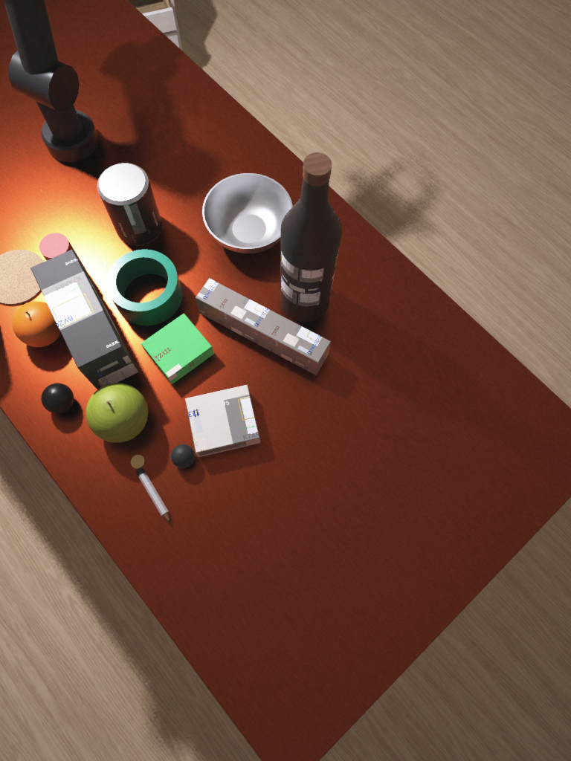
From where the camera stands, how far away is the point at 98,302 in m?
0.766

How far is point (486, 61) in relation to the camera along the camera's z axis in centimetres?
210.3

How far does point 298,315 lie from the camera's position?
84.8 cm

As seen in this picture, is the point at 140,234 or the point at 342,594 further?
the point at 140,234

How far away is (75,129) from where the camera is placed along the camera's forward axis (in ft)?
3.038

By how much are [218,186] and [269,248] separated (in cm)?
12.3

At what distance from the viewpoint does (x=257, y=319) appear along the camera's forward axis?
2.654 feet

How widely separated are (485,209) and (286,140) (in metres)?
0.714

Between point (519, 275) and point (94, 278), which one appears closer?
point (94, 278)

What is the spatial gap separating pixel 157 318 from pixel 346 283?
294 millimetres

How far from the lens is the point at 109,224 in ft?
3.019

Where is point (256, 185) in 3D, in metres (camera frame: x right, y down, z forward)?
(-0.047, -0.313, 0.909)

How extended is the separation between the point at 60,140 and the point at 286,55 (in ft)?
4.820

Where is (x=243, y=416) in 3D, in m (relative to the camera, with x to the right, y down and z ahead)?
(-0.058, 0.050, 0.782)

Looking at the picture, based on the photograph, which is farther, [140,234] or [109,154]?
[109,154]

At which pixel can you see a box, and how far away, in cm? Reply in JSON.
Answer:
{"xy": [83, 320], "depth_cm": 75.7}

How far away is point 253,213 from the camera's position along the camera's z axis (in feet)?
3.038

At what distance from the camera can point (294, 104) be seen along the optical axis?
202.1 centimetres
